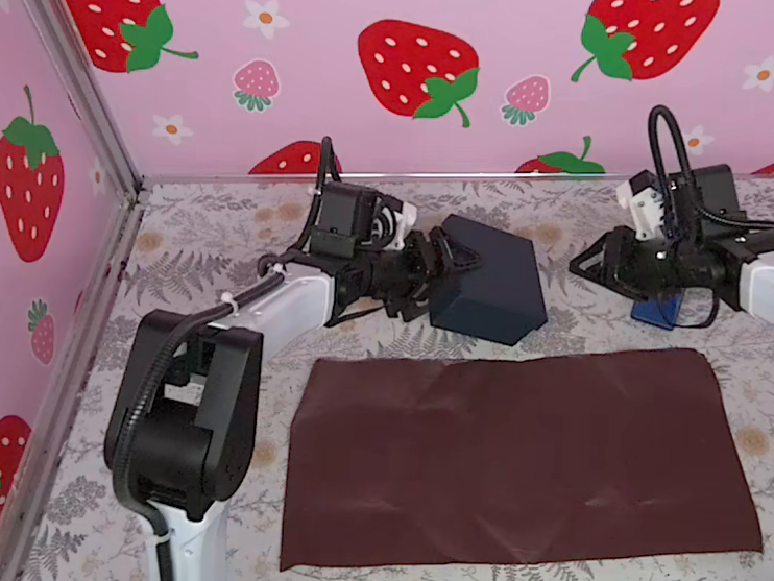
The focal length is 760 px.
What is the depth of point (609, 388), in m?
1.00
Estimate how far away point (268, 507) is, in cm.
90.2
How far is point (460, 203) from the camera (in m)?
1.21
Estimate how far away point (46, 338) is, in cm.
104.2
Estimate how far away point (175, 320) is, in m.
0.57
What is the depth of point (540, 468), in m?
0.93
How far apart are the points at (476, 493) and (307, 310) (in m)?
0.36
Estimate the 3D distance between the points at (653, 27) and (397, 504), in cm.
72.5
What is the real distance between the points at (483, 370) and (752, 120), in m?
0.58
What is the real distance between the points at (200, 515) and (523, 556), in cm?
42.9
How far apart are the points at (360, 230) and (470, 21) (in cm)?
39.4
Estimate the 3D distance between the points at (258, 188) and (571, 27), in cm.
55.3
